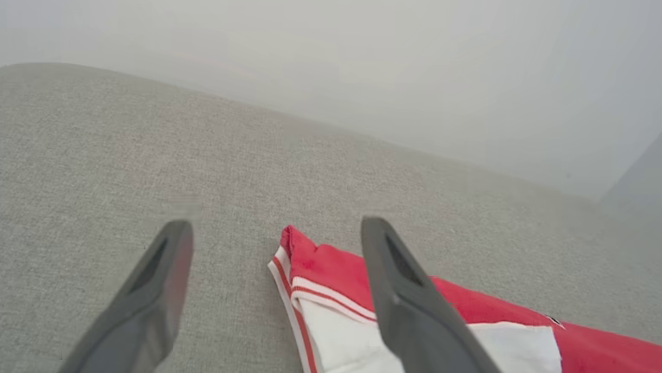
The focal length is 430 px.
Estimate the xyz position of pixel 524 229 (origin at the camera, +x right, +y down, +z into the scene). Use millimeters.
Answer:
(175, 39, 413)

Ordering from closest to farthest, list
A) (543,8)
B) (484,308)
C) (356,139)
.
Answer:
(484,308) → (356,139) → (543,8)

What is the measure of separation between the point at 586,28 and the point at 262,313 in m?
0.662

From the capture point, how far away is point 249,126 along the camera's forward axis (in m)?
0.417

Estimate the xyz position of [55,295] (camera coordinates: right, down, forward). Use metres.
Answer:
(-0.149, 0.060, 0.219)

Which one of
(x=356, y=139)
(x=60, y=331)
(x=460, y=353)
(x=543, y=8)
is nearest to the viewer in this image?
(x=460, y=353)

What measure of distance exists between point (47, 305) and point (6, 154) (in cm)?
14.5

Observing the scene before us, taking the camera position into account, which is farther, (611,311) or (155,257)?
(611,311)

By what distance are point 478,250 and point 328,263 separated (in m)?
0.157

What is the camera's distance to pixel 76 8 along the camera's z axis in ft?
1.870

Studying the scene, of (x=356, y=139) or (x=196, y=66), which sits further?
(x=196, y=66)

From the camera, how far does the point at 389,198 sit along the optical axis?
38.5cm

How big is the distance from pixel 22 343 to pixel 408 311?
0.210 metres

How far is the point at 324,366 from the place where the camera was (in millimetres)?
205

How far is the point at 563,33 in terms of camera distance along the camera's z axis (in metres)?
0.662

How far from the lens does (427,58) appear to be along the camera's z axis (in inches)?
26.24

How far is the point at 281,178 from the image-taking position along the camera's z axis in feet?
1.183

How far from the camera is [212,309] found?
9.67 inches

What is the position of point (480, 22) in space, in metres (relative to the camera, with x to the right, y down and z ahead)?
(0.218, -0.242, 0.639)

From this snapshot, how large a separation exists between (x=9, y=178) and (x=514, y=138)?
0.736 meters

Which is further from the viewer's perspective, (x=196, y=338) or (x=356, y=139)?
(x=356, y=139)

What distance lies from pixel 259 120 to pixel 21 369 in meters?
0.300

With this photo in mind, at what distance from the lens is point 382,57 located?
657mm
